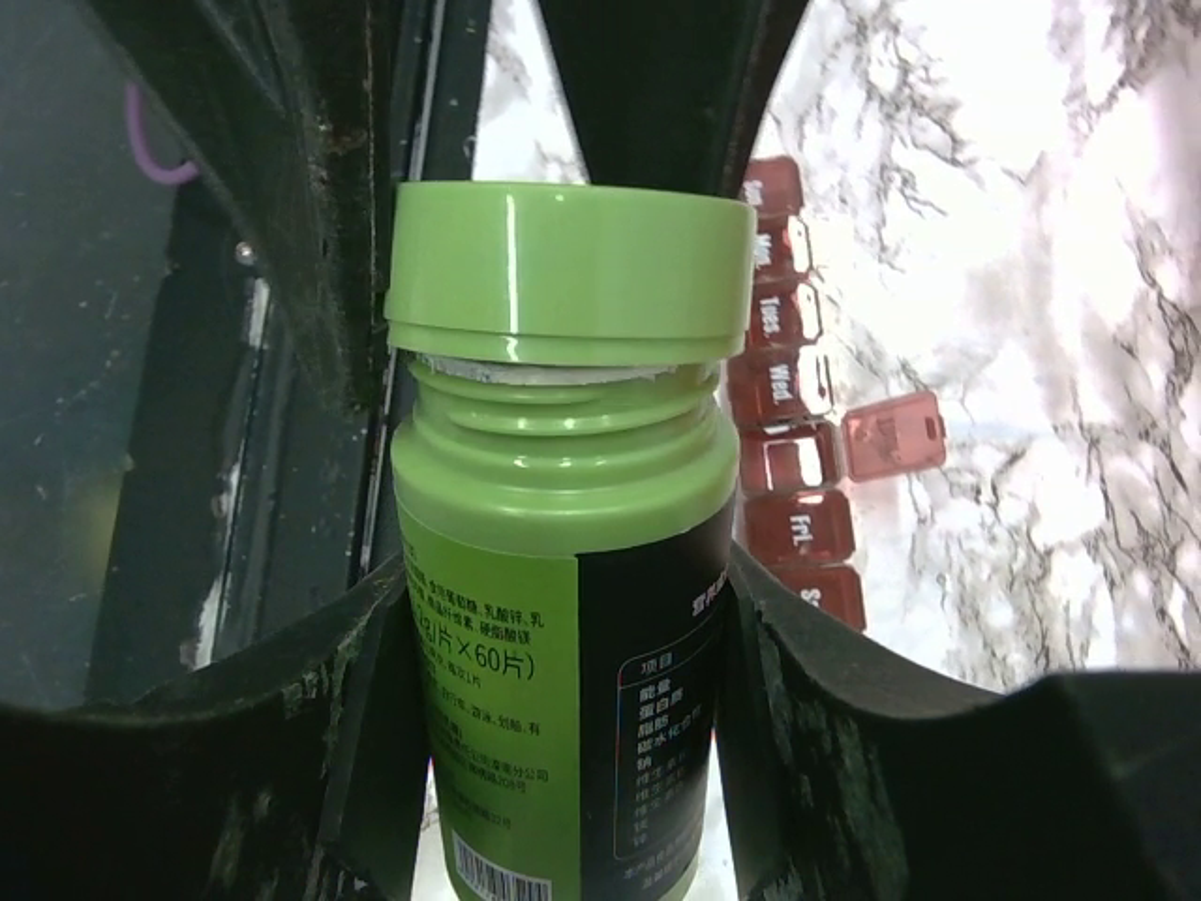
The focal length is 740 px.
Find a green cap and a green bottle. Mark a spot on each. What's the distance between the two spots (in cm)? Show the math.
Green cap: at (511, 273), depth ≈ 7.4 cm
Green bottle: at (569, 320), depth ≈ 7.6 cm
Offset in the image plane ≈ 0.7 cm
Depth offset = 7.6 − 7.4 = 0.2 cm
Straight-line distance = √(offset in the image plane² + depth offset²) = √(0.7² + 0.2²) = 0.7 cm
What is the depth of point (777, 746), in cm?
8.6
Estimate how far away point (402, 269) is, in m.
0.082
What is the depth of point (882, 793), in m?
0.054
